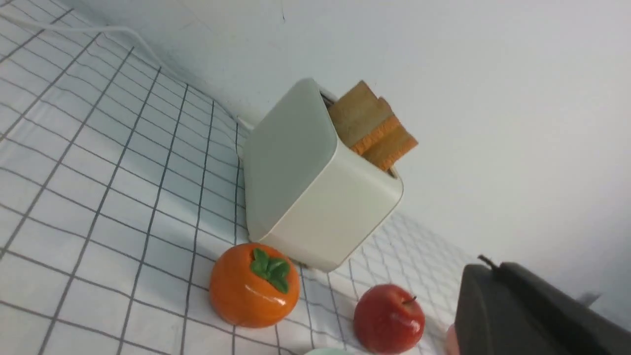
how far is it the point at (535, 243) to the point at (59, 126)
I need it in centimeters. About 101.4 centimeters.
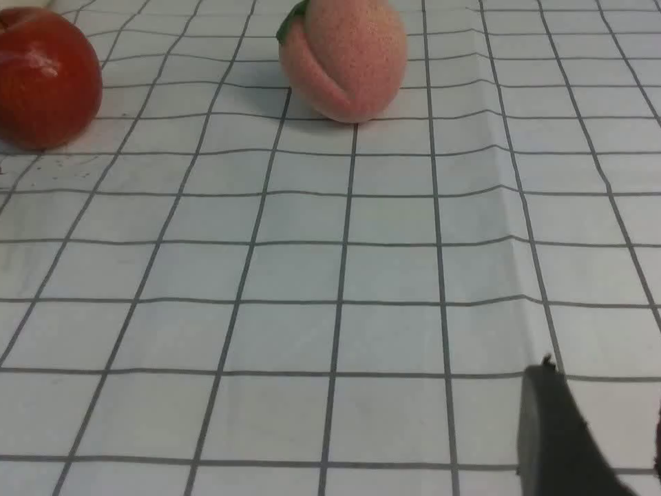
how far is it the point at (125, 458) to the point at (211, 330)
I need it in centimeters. About 6.4 centimeters.
